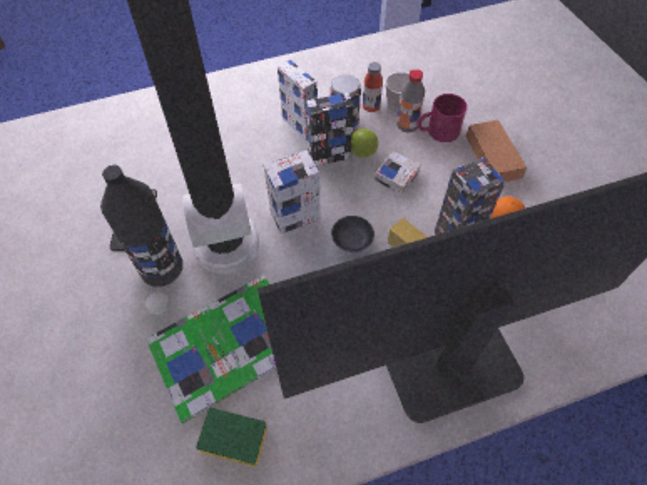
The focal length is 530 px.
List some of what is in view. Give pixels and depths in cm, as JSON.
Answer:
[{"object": "monitor", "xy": [473, 288], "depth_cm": 71.8}, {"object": "box", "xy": [495, 149], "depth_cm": 118.3}]

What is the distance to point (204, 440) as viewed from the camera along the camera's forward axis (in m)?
0.889

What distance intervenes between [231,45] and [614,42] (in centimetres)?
181.2

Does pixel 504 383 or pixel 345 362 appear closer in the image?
pixel 345 362

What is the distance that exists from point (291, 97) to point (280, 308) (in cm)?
72.5

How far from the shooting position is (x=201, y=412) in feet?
3.080

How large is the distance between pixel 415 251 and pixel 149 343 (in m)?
0.616

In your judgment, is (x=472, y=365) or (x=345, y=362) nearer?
(x=345, y=362)

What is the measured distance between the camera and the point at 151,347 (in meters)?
0.985

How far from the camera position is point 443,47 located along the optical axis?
142.6 centimetres

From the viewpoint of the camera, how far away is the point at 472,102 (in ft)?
4.315

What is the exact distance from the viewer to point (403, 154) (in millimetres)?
1230

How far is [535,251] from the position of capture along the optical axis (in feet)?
2.233

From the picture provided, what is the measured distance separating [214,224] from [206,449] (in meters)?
0.368

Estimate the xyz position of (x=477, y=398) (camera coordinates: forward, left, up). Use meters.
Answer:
(0.941, -0.258, -0.260)

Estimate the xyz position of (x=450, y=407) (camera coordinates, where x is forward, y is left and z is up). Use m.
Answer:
(0.934, -0.212, -0.272)

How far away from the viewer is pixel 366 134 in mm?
1176
